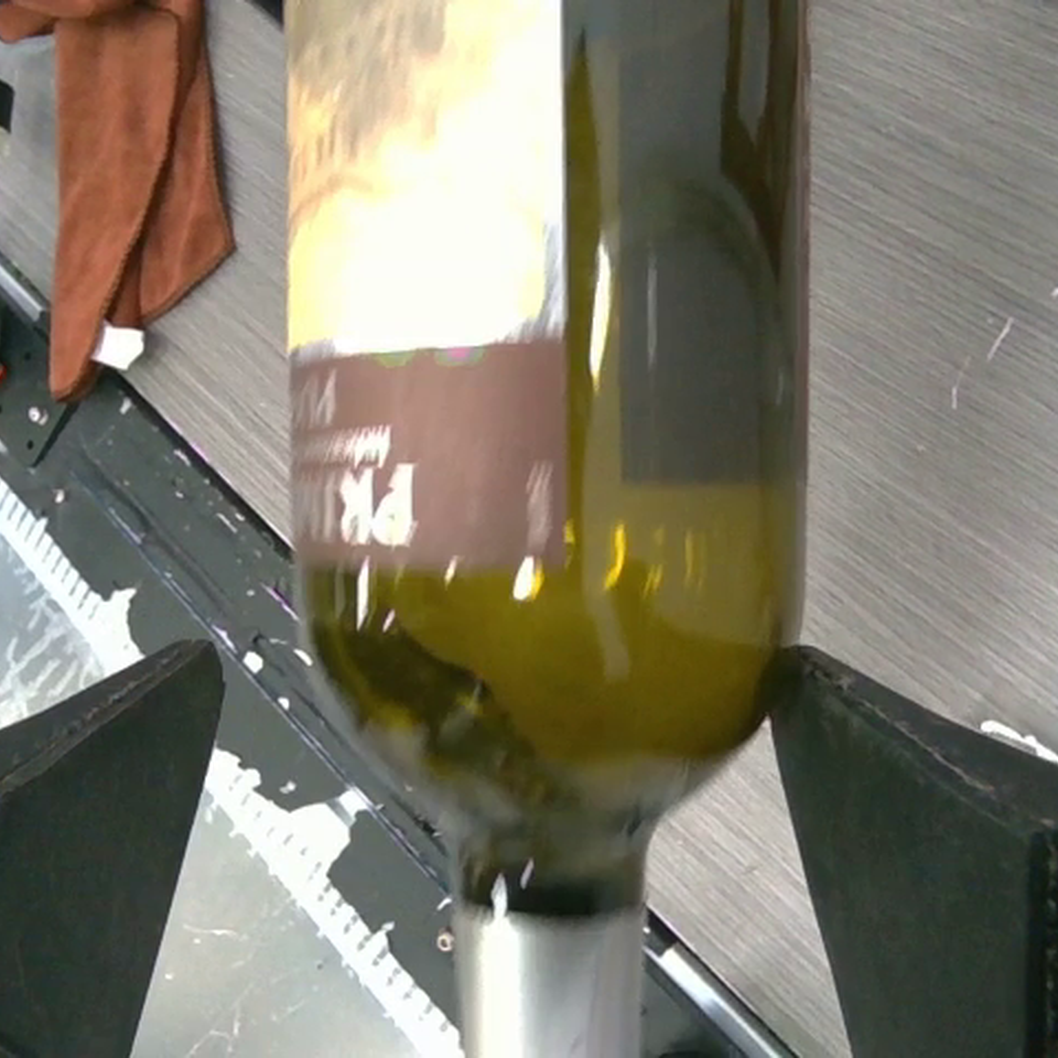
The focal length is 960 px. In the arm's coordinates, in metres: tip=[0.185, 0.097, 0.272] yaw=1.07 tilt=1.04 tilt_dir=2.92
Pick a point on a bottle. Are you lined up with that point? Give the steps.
Bottle: at (554, 214)
Going straight down, the gripper lands at: (487, 656)
Offset right in the picture ≈ 0.030 m
Offset up in the picture ≈ 0.048 m
Picture right, in the arm's axes = (cos(yaw), sin(yaw)) = (cos(1.07), sin(1.07)) = (0.480, 0.877)
Picture up, in the arm's axes = (-sin(yaw), cos(yaw)) = (-0.877, 0.480)
Move = offset right * picture right + offset up * picture up = 0.030 * (0.480, 0.877) + 0.048 * (-0.877, 0.480) = (-0.028, 0.049) m
Goal = tip + move = (0.185, 0.097) + (-0.028, 0.049) = (0.157, 0.146) m
Length of the move = sqrt((-0.028)^2 + 0.049^2) = 0.056 m
Lined up (within 0.02 m)? 0.056 >= 0.02, so no
